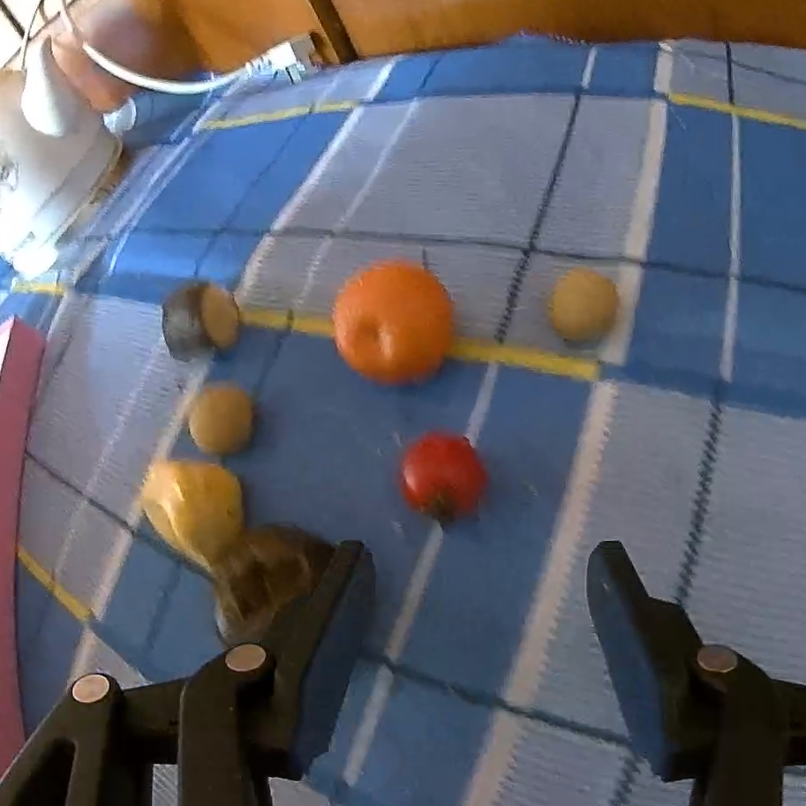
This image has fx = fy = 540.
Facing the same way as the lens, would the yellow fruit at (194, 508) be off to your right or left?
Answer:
left
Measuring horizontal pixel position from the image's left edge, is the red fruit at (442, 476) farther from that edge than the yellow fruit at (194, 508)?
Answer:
yes
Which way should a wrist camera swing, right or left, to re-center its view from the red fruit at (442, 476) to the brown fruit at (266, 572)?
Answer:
left
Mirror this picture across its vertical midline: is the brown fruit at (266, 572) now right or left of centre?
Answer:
right
